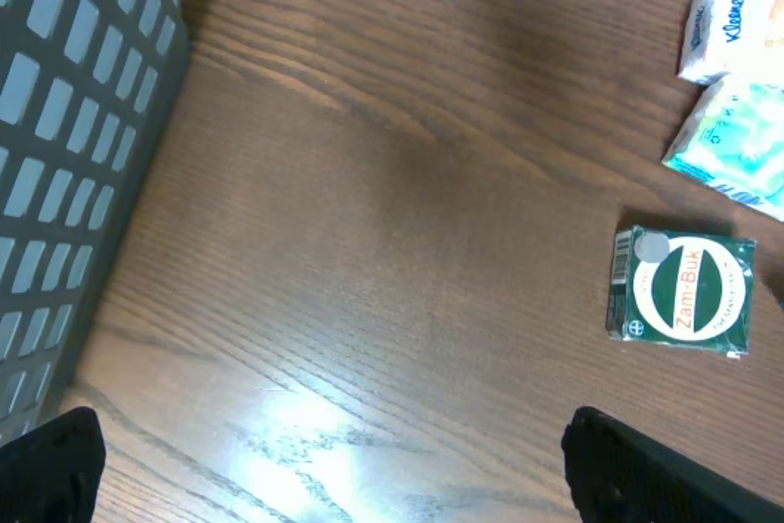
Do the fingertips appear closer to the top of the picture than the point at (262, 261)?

no

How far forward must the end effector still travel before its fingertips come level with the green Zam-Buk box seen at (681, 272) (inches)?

6.2

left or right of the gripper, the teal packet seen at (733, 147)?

right

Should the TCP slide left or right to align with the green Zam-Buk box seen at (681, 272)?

right

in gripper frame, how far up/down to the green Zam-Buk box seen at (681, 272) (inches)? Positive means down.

1.7

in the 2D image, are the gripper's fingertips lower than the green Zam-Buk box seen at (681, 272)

yes

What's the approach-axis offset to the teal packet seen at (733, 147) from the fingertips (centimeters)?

18.5

